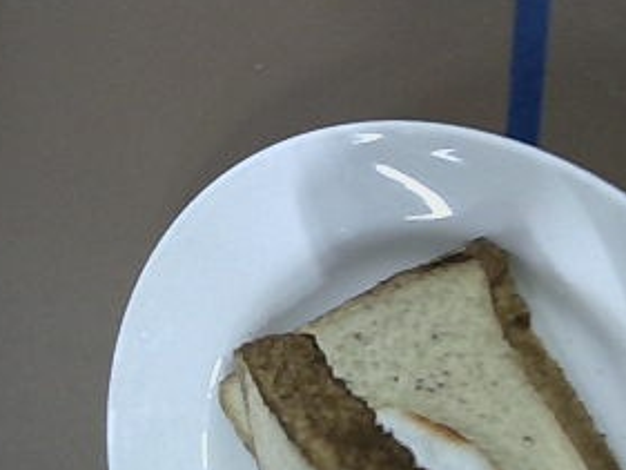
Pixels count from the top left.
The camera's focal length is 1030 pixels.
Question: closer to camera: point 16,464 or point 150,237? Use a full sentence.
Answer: Between point 16,464 and point 150,237, the one closer to the camera is point 150,237.

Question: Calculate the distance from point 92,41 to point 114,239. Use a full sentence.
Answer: distance from point 92,41 to point 114,239 is roughly 7.3 cm

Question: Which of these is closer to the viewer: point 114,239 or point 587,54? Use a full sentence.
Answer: Between point 114,239 and point 587,54, the one closer to the camera is point 587,54.

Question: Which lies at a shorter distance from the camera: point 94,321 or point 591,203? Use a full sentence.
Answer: Looking at point 94,321 and point 591,203, what sits nearer the lens is point 591,203.

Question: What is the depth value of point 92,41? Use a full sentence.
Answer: Point 92,41 has a depth from the camera of 37.7 cm.

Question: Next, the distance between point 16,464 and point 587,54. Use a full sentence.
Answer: A straight line from point 16,464 to point 587,54 would be 29.0 cm long.

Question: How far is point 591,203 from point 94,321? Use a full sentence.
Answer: In the real scene, point 591,203 and point 94,321 are separated by 21.6 cm, point to point.

